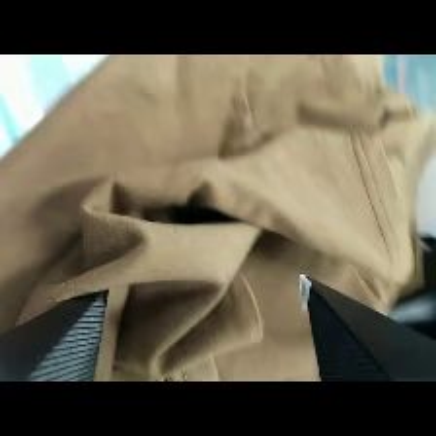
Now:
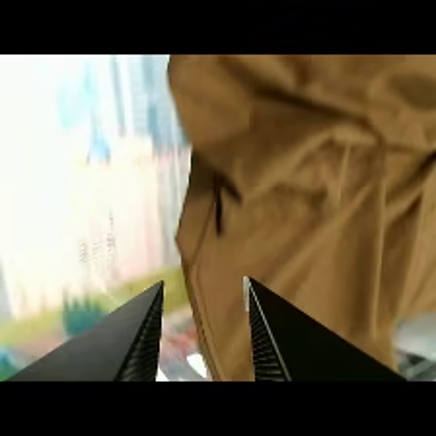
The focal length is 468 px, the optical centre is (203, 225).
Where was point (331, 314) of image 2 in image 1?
[236, 342]
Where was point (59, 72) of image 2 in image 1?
out of view
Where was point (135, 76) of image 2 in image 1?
out of view
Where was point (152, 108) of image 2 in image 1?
out of view
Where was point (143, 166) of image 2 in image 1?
out of view
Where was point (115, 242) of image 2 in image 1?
out of view
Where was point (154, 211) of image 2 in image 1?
out of view
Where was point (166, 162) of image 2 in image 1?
out of view
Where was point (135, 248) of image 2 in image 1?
out of view
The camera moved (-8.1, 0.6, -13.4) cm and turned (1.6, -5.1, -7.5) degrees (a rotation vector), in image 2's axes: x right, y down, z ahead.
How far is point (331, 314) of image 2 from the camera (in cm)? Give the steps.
Match in image 1: (236, 342)
Lens distortion: small
Corrected for the turn = (236, 342) rotated by (-1.6, 5.1, 7.5) degrees = (262, 363)
Disparity in x = 262 - 331 = -69 px
Pixels from centre = 262 - 203 = 59 px
Depth = (focal length * move right - pixels from centre * move ahead) / disparity = (468 * (-8.1) - 59 * (-13.4)) / (-69) = (-3790.8 - (-790.6)) / (-69) = -3000.2 / (-69) = 43.5 cm
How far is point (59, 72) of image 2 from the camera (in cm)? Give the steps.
Match in image 1: out of view, so can't triangulate
Depth by eye ~ 23.9 cm
